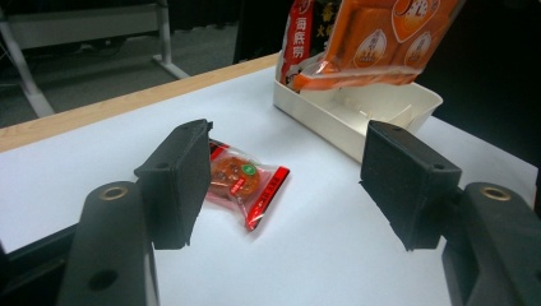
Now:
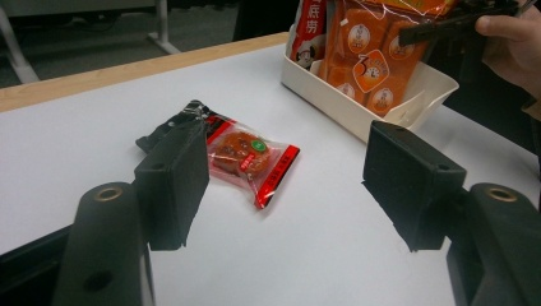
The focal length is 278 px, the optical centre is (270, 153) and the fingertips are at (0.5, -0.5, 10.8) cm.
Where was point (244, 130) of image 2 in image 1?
[236, 155]
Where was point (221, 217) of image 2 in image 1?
[214, 240]
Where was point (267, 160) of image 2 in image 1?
[257, 183]
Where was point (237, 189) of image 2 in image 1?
[229, 212]
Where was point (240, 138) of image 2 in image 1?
[231, 163]
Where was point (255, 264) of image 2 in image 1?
[246, 284]
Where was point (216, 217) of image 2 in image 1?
[209, 240]
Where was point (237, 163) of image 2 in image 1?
[228, 188]
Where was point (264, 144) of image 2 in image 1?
[255, 168]
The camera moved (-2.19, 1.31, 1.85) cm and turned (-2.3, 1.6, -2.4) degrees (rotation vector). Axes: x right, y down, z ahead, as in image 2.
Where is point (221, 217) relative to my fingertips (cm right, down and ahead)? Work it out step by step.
Same point in image 1: (214, 240)
Lens distortion: small
Corrected for the turn = (214, 240) rotated by (2.3, -1.6, 2.4) degrees = (203, 226)
Shift in x = 203 - 221 = -18 px
Pixels from centre = 203 - 270 = -67 px
Depth = (focal length * move right - pixels from centre * move ahead) / shift = (278 * (-2.19) - (-67) * 1.85) / (-18) = (-608.82 - (-123.95)) / (-18) = -484.87 / (-18) = 26.9 cm
Right of the camera = (x - centre x) * depth / focal length = (221 - 270) * 26.9 / 278 = -4.7 cm
Down from the camera = (y - centre y) * depth / focal length = (217 - 153) * 26.9 / 278 = 6.2 cm
Offset = (right, down, depth) - fingertips = (-4.7, 6.2, 26.9) - (0.5, -0.5, 10.8) = (-5.2, 6.7, 16.1) cm
Would closing now pinch that exact spot? no
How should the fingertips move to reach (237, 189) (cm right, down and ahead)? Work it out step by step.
Same point in image 1: (229, 212)
Lens distortion: small
Corrected for the turn = (229, 212) rotated by (2.3, -1.6, 2.4) degrees = (219, 199)
Shift in x = 219 - 237 = -18 px
Pixels from centre = 219 - 270 = -51 px
Depth = (focal length * move right - pixels from centre * move ahead) / shift = (278 * (-2.19) - (-51) * 1.85) / (-18) = (-608.82 - (-94.35)) / (-18) = -514.47 / (-18) = 28.6 cm
Right of the camera = (x - centre x) * depth / focal length = (237 - 270) * 28.6 / 278 = -3.4 cm
Down from the camera = (y - centre y) * depth / focal length = (189 - 153) * 28.6 / 278 = 3.7 cm
Offset = (right, down, depth) - fingertips = (-3.4, 3.7, 28.6) - (0.5, -0.5, 10.8) = (-3.9, 4.2, 17.8) cm
Would closing now pinch that exact spot? no
